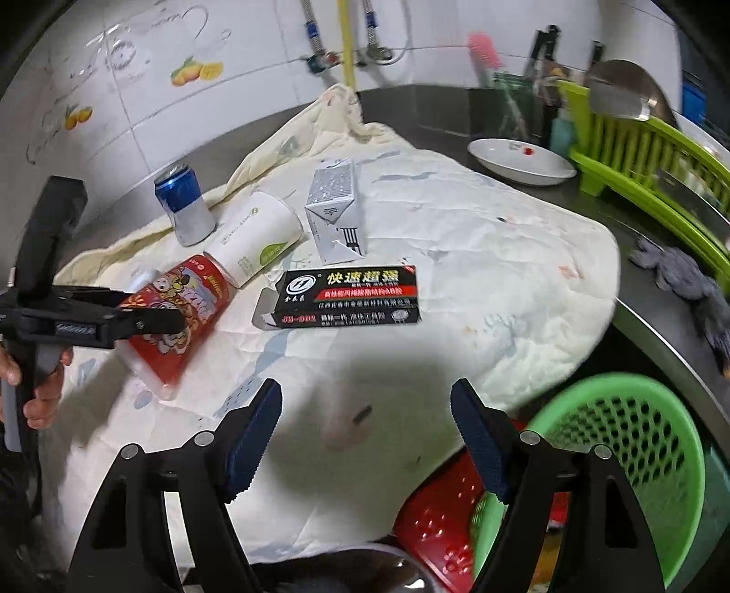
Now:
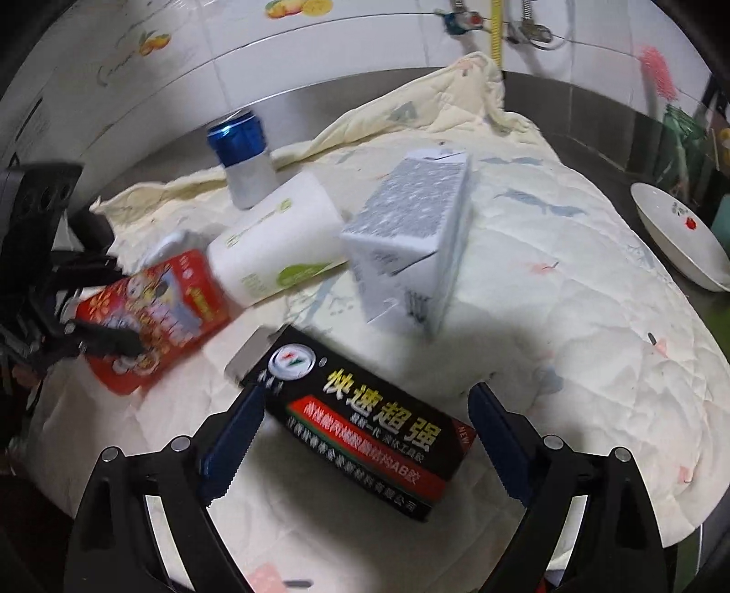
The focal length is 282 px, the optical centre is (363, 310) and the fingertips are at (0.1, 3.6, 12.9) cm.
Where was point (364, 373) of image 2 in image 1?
[344, 269]
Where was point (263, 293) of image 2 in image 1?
[251, 272]
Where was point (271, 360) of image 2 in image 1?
[287, 290]
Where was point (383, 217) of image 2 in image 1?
[323, 195]
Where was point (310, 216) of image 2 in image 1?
[274, 211]
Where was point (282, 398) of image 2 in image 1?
[308, 299]
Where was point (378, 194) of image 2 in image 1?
[313, 187]
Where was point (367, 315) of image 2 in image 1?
[322, 258]
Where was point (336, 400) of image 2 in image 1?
[339, 284]
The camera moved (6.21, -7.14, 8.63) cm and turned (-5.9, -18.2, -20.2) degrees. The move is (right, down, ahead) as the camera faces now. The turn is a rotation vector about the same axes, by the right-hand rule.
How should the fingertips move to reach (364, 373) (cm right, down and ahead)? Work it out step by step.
Same point in image 1: (344, 269)
Lens distortion: small
With the camera's turn undone = (344, 269) rotated by (5.9, 18.2, 20.2) degrees = (456, 249)
Parallax in y = 249 − 373 = -124 px
Pixels from centre = 249 − 310 = -61 px
Depth = (focal length × move down − pixels from centre × move ahead) ÷ parallax = (282 × (-7.14) − (-61) × 8.63) ÷ (-124) = (-2013.48 − (-526.43)) ÷ (-124) = -1487.05 ÷ (-124) = 12.0 cm
Right of the camera = (x − centre x) × depth ÷ focal length = (364 − 363) × 12.0 ÷ 282 = 0.0 cm
Down from the camera = (y − centre y) × depth ÷ focal length = (373 − 310) × 12.0 ÷ 282 = 2.7 cm
From the fingertips = (right, down, depth) − fingertips = (0.0, 2.7, 12.0) − (0.1, 3.6, 12.9) = (-0.1, -0.9, -0.9) cm
Between the fingers? maybe
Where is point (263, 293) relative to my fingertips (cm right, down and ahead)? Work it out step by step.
Same point in image 1: (251, 272)
Lens distortion: small
With the camera's turn undone = (251, 272) rotated by (5.9, 18.2, 20.2) degrees = (367, 226)
Parallax in x = 367 − 263 = 104 px
Pixels from centre = 367 − 363 = 4 px
Depth = (focal length × move right − pixels from centre × move ahead) ÷ parallax = (282 × 6.21 − 4 × 8.63) ÷ 104 = (1751.22 − 34.52) ÷ 104 = 1716.7 ÷ 104 = 16.5 cm
Right of the camera ≈ -6.2 cm
Down from the camera ≈ -1.0 cm
From the fingertips = (right, down, depth) − fingertips = (-6.2, -1.0, 16.5) − (0.1, 3.6, 12.9) = (-6.3, -4.6, 3.6) cm
Between the fingers? no
